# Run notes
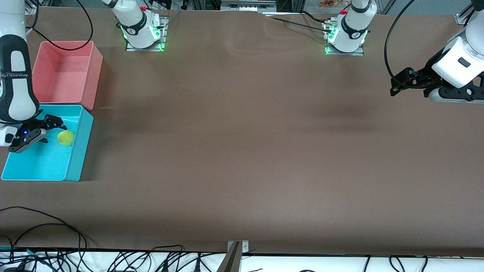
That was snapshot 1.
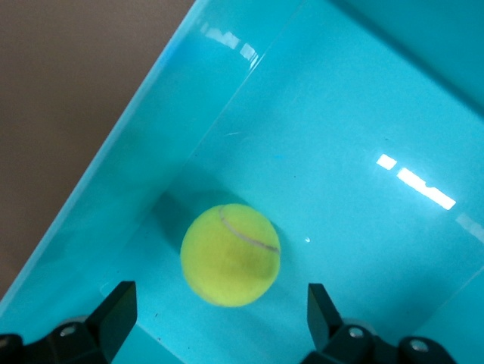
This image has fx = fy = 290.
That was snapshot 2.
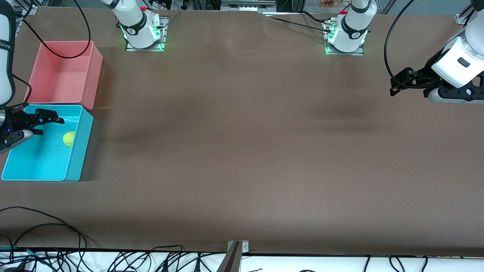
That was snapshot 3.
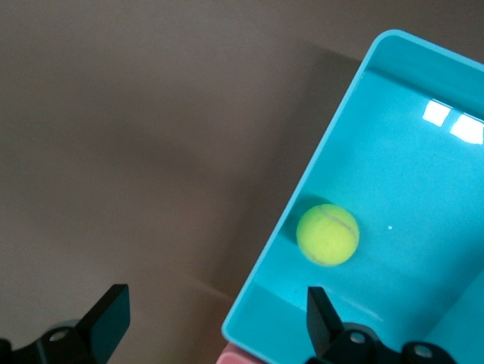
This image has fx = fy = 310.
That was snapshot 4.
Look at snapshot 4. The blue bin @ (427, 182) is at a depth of 32.2 cm.
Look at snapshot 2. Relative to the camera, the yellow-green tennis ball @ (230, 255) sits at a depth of 19.0 cm.
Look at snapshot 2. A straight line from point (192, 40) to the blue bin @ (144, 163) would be 7.5 cm long.
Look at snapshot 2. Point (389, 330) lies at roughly 22.1 cm from the camera.
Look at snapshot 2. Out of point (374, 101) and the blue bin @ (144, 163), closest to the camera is the blue bin @ (144, 163).
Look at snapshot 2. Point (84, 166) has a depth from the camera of 23.3 cm.
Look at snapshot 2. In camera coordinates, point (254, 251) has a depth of 19.3 cm.
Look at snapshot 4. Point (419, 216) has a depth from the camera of 33.2 cm.
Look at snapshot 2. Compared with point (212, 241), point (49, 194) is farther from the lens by 4.7 cm.
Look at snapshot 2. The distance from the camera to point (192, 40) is 12.5 cm.
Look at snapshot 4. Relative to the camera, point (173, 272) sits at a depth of 42.0 cm.
